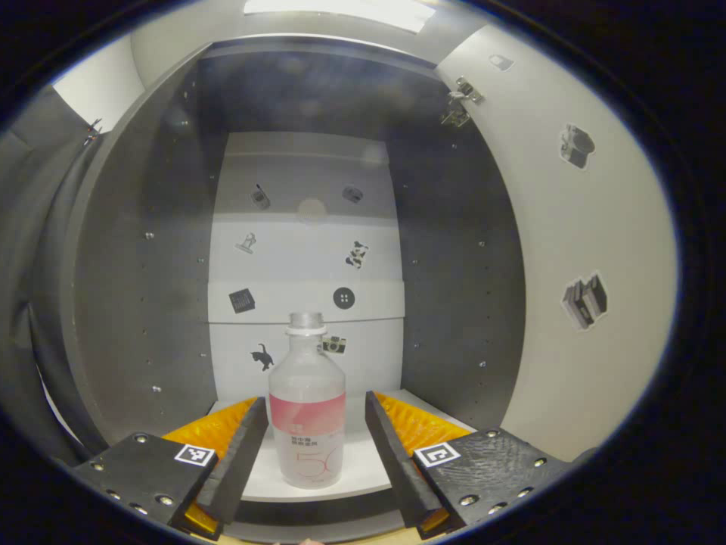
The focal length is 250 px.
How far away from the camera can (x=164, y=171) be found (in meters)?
0.17

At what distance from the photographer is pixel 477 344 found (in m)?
0.27

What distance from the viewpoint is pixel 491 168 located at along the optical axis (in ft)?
0.78

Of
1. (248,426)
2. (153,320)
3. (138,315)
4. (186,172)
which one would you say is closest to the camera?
(248,426)

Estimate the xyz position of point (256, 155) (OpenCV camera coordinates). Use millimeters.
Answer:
(-215, -290, 426)

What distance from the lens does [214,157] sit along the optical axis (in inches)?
13.16

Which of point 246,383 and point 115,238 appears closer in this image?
point 115,238

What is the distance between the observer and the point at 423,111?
1.122ft

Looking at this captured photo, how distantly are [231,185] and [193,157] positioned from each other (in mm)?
164

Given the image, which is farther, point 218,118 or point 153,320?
point 218,118

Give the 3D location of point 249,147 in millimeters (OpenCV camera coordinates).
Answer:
(-235, -319, 422)

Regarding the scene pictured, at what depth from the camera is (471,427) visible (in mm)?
241

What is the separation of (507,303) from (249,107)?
551 millimetres

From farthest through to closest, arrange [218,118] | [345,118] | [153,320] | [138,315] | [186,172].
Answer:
1. [345,118]
2. [218,118]
3. [186,172]
4. [153,320]
5. [138,315]

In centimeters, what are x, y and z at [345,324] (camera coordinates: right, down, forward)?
(-3.0, 10.6, 42.5)

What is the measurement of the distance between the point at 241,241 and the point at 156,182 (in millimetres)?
241

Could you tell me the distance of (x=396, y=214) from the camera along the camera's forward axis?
0.50 metres

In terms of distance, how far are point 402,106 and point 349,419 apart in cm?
63.2

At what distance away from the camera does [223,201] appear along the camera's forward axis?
1.279ft

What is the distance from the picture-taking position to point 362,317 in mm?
435

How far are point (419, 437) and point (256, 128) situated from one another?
2.040ft

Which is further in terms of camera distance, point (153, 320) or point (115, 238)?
point (153, 320)

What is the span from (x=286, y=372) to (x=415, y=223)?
362 mm
